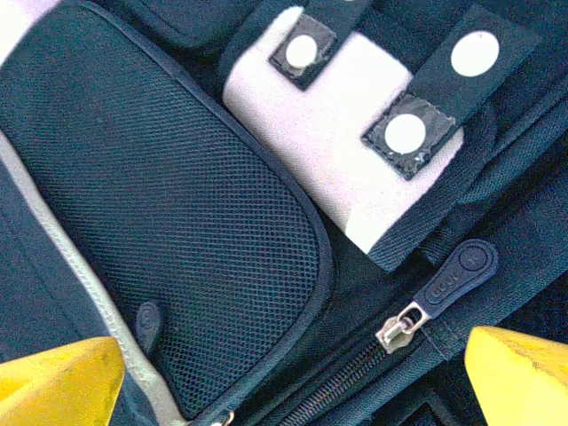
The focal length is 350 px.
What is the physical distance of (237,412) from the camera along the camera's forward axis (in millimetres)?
138

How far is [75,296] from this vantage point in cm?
16.4

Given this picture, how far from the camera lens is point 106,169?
16.7 cm

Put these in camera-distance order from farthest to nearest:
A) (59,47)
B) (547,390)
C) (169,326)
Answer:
(59,47), (169,326), (547,390)

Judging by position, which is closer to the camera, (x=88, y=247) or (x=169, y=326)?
(x=169, y=326)

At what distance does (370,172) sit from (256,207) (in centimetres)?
4.6

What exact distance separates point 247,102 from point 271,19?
1.52 inches

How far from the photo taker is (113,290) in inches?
6.19

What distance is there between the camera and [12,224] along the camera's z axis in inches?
7.65

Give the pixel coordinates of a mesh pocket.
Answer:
[169,222]

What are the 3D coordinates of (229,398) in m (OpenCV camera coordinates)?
(-0.021, 0.068, 0.125)

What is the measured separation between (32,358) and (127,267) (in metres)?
0.080

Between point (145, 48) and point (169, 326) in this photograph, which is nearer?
point (169, 326)

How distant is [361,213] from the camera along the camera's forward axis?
5.13 inches

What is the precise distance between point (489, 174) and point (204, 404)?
0.131 metres

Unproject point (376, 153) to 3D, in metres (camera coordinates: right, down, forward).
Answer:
(0.034, -0.023, 0.131)

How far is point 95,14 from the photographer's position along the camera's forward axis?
0.193 meters

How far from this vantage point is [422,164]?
123 mm
